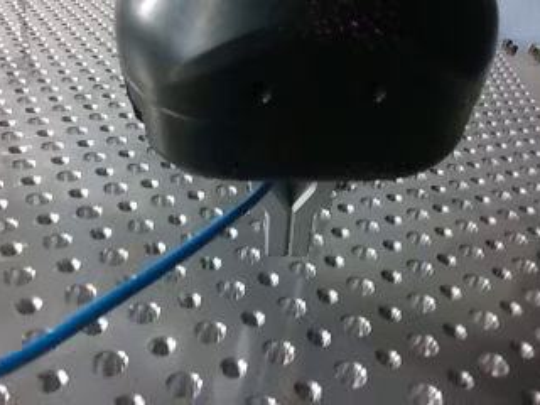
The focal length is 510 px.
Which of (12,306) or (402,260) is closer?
(12,306)

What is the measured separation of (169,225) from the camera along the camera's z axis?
0.608ft

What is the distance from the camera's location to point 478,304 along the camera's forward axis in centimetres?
17.3

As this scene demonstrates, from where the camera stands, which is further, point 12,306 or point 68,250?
point 68,250

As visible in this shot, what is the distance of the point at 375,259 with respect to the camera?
0.614 feet

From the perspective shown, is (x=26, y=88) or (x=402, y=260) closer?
(x=402, y=260)

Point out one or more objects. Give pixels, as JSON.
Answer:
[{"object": "blue cable", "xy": [97, 304]}]

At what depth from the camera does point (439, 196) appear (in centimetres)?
23.8

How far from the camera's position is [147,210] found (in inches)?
7.55

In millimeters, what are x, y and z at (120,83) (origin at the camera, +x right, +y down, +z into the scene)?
(-89, -71, 305)

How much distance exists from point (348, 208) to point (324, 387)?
99 millimetres

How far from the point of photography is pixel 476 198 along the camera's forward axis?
246mm

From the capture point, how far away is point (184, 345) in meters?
0.137

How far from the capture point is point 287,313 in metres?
0.155

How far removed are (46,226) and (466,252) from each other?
0.515 ft

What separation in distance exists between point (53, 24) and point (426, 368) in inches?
14.79

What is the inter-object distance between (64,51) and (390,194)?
243mm

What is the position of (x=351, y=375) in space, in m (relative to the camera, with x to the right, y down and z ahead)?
(0.022, 0.046, 0.137)
